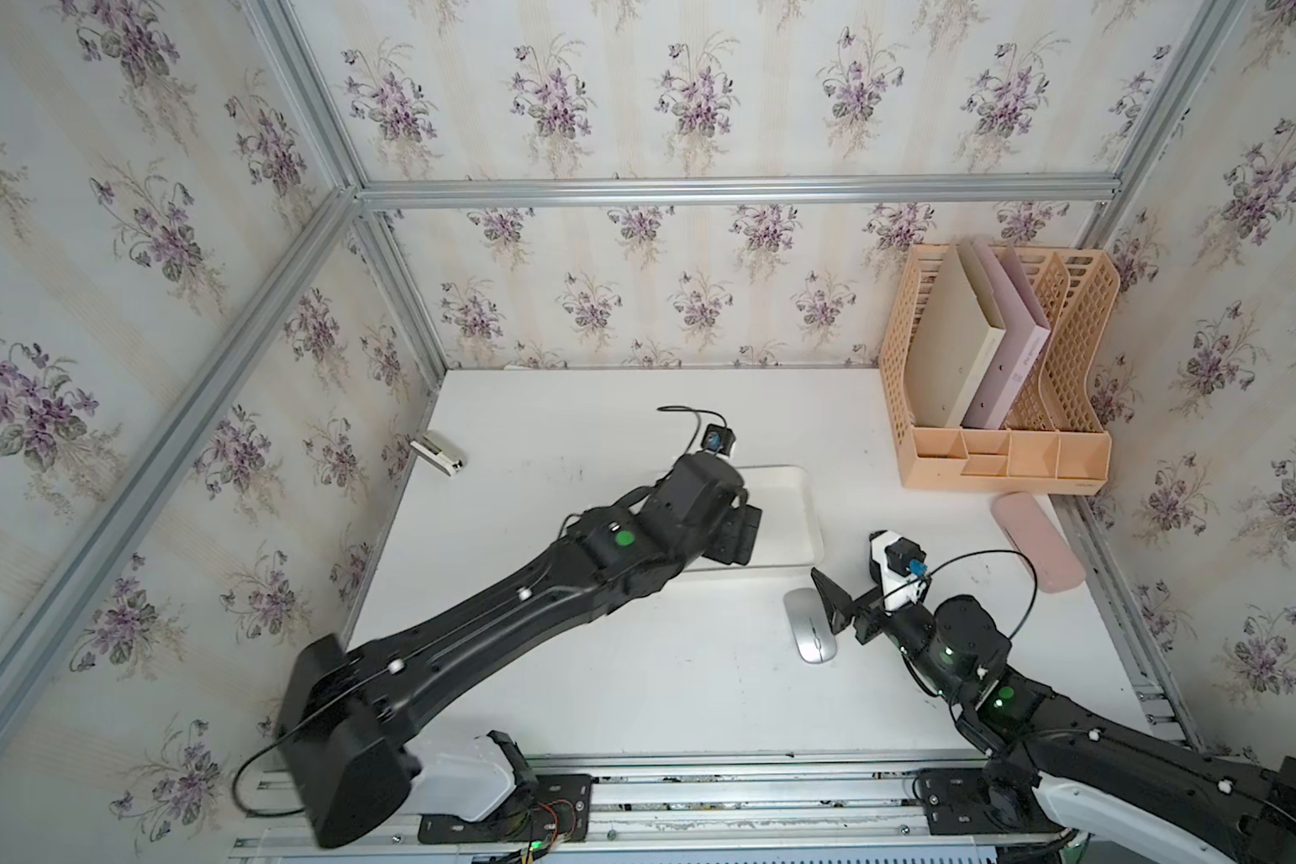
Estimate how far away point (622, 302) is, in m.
1.163
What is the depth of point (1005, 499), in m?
1.017
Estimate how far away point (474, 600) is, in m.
0.471
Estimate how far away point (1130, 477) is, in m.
1.012
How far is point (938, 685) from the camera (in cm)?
66.4
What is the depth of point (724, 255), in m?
1.092
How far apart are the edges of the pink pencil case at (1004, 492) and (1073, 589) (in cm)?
17.3
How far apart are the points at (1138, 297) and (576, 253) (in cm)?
93.1
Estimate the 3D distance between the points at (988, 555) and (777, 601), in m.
0.364
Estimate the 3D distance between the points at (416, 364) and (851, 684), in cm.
97.1
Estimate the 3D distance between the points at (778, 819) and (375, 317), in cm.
98.9
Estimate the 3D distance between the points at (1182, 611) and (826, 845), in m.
0.613
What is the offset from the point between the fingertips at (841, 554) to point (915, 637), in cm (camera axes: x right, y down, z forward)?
6.1, 7.1, -10.4
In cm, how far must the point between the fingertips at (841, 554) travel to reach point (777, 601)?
17.7
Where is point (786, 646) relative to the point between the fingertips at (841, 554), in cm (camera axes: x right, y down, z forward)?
-6.2, 14.9, 8.4
